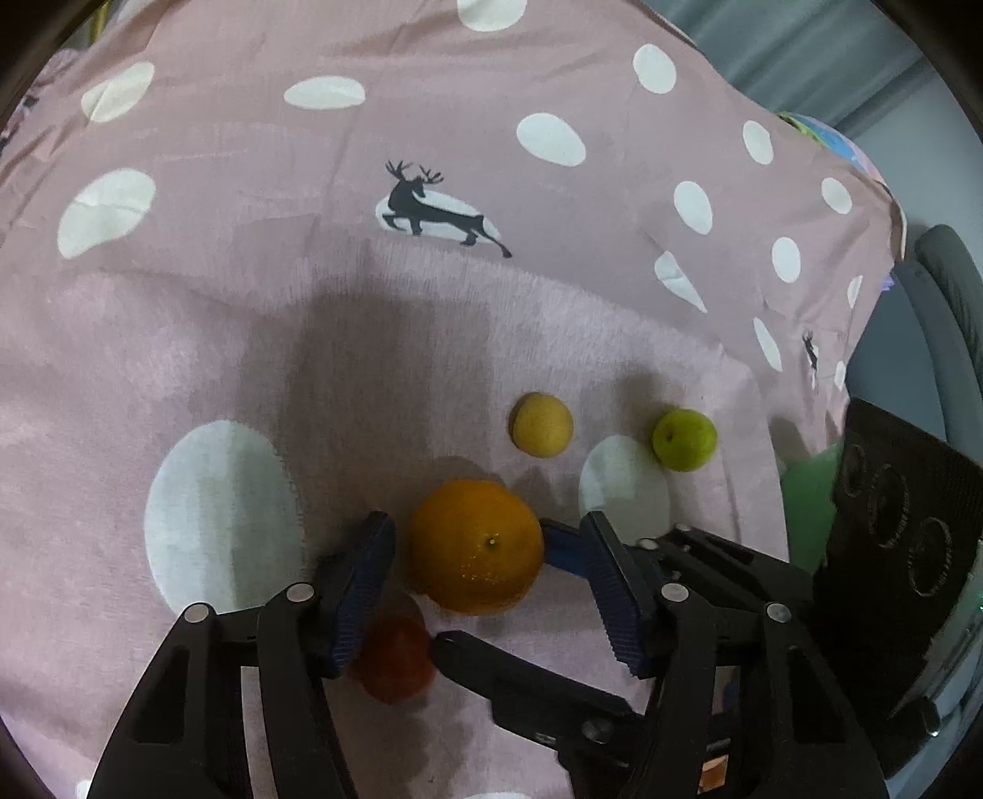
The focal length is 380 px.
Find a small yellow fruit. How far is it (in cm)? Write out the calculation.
Position in the image: (542, 425)
Endpoints: (534, 457), (547, 394)
Apparent size = sqrt((547 - 534)**2 + (457 - 394)**2) = 64 px
Physical size ~ 2.7 cm
Depth = focal length * physical size / apparent size = 380 * 2.7 / 64 = 16.0 cm
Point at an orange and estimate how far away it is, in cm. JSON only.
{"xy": [477, 547], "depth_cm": 10.5}
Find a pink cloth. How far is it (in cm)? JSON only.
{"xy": [430, 338], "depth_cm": 15.0}
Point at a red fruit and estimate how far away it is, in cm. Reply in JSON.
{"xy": [397, 661], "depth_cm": 9.7}
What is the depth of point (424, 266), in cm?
14.3
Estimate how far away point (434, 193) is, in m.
0.198
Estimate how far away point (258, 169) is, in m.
0.151
